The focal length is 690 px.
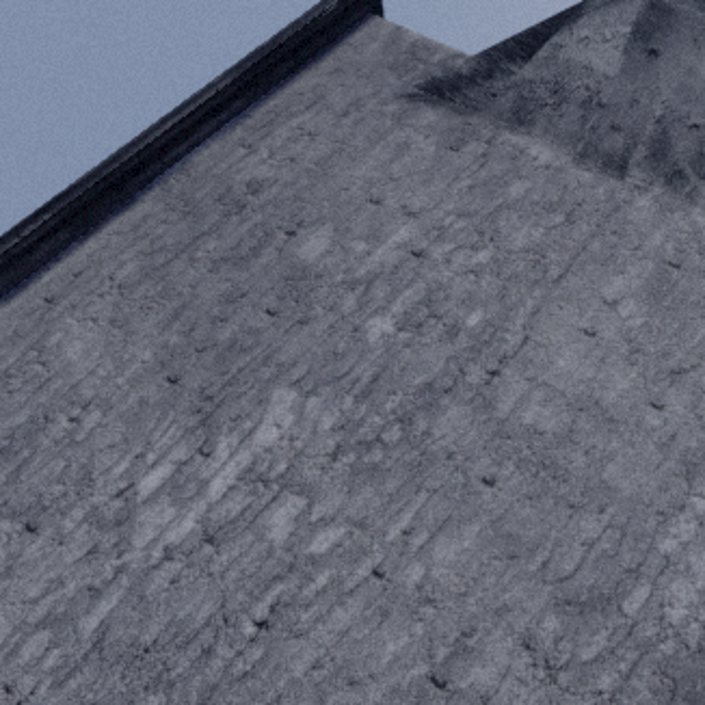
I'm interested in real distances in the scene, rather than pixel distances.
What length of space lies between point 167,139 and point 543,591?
376 cm

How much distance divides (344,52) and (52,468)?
3518 mm

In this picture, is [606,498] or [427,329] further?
[427,329]

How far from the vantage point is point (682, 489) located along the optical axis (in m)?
3.01

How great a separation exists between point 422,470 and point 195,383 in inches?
54.6

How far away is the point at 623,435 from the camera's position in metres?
3.20

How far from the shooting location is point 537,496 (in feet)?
10.4

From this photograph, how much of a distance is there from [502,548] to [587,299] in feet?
4.70

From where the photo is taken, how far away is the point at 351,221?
14.2 feet

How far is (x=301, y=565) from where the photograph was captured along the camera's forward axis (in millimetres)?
3267

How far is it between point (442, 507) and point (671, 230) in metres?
2.06

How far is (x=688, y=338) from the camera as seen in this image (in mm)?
3380

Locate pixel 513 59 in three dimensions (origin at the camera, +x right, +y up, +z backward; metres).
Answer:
(1.06, 1.91, -4.36)

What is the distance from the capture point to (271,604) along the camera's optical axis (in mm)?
3208

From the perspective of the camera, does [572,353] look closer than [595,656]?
No

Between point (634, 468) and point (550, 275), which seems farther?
point (550, 275)

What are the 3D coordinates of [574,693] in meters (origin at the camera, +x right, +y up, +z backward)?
(0.90, -1.37, -2.72)

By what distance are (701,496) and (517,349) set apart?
3.76ft

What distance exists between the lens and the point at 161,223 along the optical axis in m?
4.68

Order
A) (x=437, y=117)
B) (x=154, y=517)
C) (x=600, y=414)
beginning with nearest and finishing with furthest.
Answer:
(x=600, y=414), (x=154, y=517), (x=437, y=117)

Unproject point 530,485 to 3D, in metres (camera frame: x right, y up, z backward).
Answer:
(0.85, -0.62, -3.19)

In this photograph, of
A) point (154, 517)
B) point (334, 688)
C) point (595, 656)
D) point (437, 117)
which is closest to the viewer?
point (595, 656)

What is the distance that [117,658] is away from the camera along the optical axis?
3.26m
